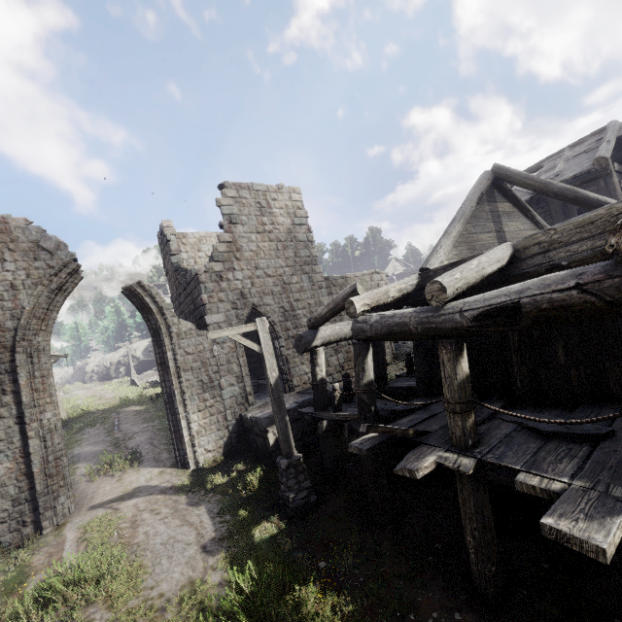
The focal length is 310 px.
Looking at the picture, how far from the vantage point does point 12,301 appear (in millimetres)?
9211

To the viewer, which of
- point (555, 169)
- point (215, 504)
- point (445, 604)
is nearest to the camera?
point (445, 604)

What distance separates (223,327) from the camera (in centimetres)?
1238

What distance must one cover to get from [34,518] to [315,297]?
12.0m

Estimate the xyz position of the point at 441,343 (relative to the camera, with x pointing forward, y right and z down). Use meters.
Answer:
(4.85, 2.04, 0.51)

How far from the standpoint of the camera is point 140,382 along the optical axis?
33844 mm

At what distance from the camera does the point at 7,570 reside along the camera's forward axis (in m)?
7.29

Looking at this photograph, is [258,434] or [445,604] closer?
[445,604]

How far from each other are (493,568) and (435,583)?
1.05 metres

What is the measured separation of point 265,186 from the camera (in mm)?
14812

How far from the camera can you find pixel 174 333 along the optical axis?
36.7 ft

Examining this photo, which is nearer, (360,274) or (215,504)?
(215,504)

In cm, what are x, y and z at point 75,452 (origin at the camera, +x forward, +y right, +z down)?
(1448, -1097, 658)

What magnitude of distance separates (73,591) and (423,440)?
7.34 meters

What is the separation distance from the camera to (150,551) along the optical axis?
693 cm

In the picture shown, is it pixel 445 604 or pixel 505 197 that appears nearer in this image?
pixel 445 604

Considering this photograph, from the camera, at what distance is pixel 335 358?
14930 mm

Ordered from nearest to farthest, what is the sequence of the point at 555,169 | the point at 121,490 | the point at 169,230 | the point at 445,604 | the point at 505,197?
the point at 445,604
the point at 121,490
the point at 505,197
the point at 169,230
the point at 555,169

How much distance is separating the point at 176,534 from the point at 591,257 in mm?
10001

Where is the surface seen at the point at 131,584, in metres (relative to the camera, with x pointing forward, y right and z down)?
(6.02, -3.47, 5.29)

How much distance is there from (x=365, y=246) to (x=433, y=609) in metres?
69.8

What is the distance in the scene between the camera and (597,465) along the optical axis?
364 cm

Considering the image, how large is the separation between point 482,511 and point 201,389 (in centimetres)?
955
